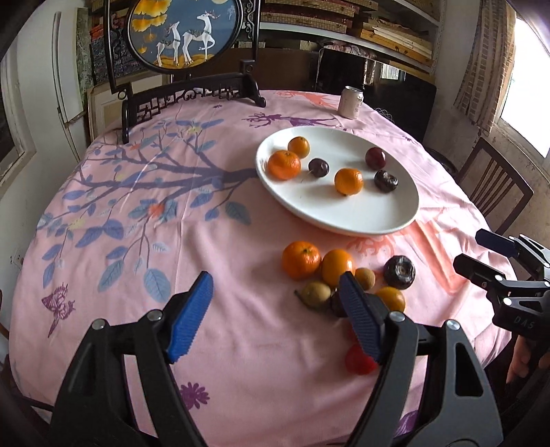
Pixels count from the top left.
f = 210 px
To grasp one of the oranges, the gripper must open about 4.6 centimeters.
The wrinkled dark fruit appears at a camera distance of 19.3 centimeters.
Checking the drink can against the white plate, the one with less depth is the white plate.
The oranges appear at a camera distance of 27.2 centimeters.
Seen from the camera, the small dark plum lies at a depth of 29.1 centimeters.
